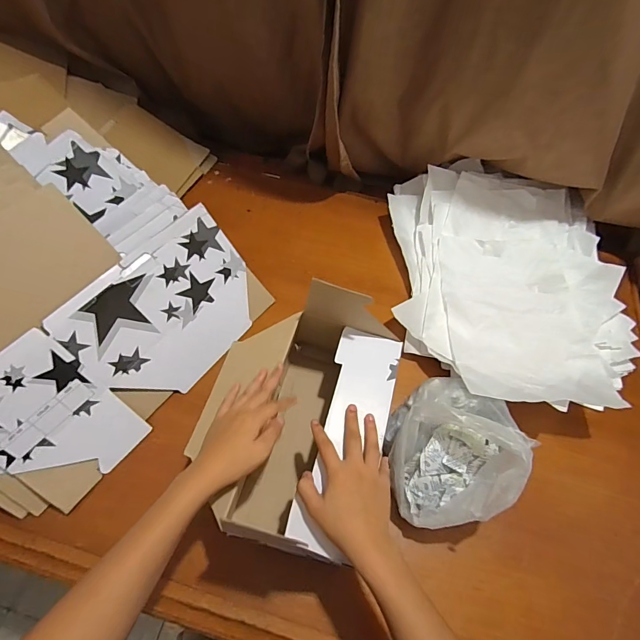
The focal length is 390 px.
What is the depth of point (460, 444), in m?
0.444
